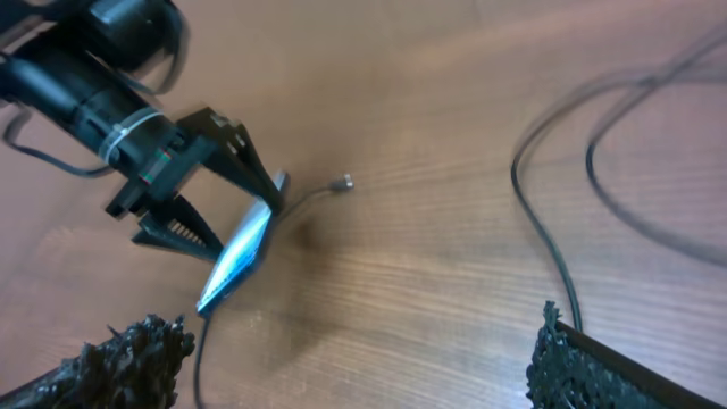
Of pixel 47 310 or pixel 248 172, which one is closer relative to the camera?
pixel 248 172

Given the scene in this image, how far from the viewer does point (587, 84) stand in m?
0.377

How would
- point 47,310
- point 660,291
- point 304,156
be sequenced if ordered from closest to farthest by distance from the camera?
1. point 660,291
2. point 304,156
3. point 47,310

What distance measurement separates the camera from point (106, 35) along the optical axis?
26.6 cm

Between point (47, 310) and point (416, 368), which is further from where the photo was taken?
point (47, 310)

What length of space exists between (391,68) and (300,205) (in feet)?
0.860

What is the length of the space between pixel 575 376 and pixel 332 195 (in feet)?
1.265

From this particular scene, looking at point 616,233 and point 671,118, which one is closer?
point 616,233

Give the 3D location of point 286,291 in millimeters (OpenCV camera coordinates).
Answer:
(-78, 94, 392)

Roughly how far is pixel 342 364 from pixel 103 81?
0.291m

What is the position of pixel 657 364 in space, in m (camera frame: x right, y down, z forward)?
(0.182, 0.099, 0.224)

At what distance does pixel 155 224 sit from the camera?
0.302m

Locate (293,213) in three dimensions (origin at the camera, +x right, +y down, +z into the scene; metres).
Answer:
(-0.084, 0.013, 0.466)

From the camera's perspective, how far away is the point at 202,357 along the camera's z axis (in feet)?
1.284

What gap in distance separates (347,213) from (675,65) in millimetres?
351

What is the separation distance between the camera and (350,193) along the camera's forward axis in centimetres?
43.9

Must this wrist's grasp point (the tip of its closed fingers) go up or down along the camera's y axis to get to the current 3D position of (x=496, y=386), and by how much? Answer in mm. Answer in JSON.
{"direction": "down", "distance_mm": 93}

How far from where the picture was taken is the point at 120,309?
0.511 meters

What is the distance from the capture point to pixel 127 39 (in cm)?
27.4

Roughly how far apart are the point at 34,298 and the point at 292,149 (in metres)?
0.549

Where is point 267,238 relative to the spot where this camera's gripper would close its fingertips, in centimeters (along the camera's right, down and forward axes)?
(-6.9, -0.8, 18.2)

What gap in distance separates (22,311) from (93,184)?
32.4 cm

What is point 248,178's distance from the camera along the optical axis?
0.284m

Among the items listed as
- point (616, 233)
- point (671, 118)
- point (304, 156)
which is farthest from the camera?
point (304, 156)

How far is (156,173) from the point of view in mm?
269

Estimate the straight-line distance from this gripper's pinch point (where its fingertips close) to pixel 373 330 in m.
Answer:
0.241

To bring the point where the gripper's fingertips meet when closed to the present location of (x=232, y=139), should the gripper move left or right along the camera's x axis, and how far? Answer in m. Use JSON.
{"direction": "left", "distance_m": 0.101}
